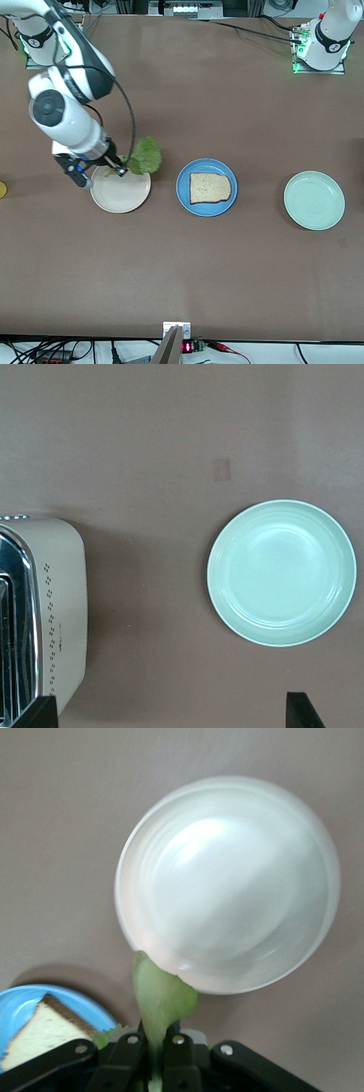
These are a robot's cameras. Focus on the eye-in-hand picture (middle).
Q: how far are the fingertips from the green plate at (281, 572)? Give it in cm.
38.7 cm.
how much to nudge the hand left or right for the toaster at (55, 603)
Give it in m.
Left 0.140 m.
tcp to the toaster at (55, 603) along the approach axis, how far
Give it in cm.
23.8 cm.
